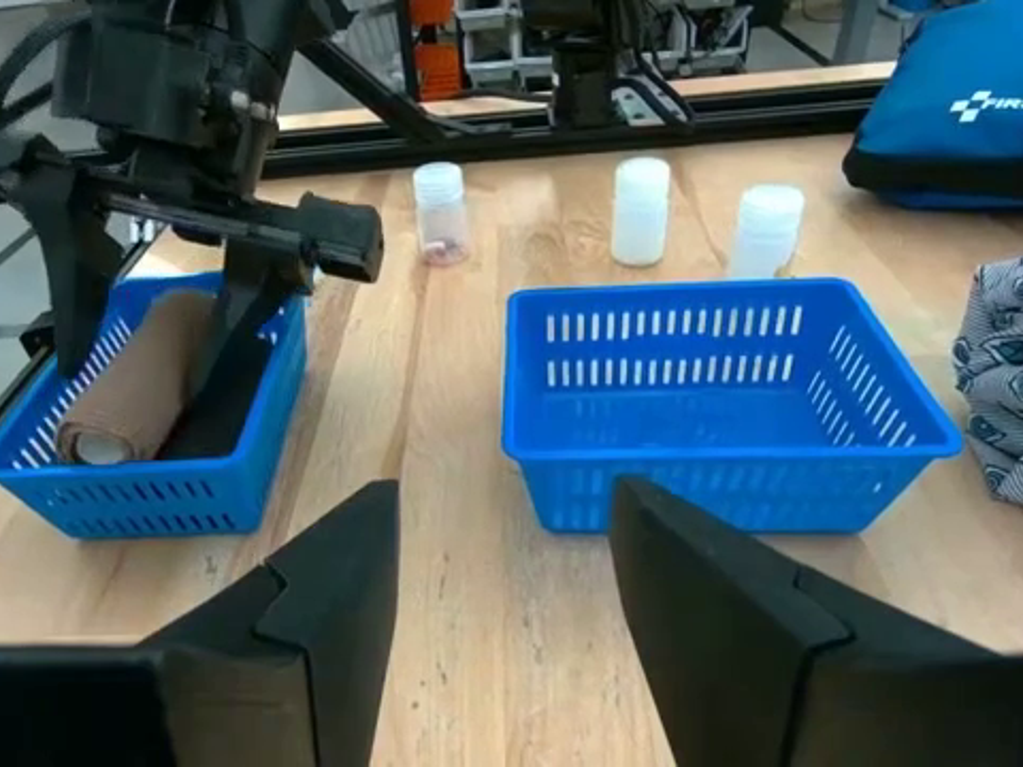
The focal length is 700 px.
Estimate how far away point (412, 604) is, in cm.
26.7
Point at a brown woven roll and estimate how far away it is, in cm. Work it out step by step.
Position in the image: (126, 408)
Opposite edges: (113, 359), (183, 408)
Apparent size = √((183 - 113)² + (408 - 359)²) = 85 px
Real size ≈ 3.4 cm
Depth = focal length · real size / apparent size = 700 · 3.4 / 85 = 28.0 cm
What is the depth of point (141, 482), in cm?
27.2
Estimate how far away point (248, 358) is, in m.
0.338
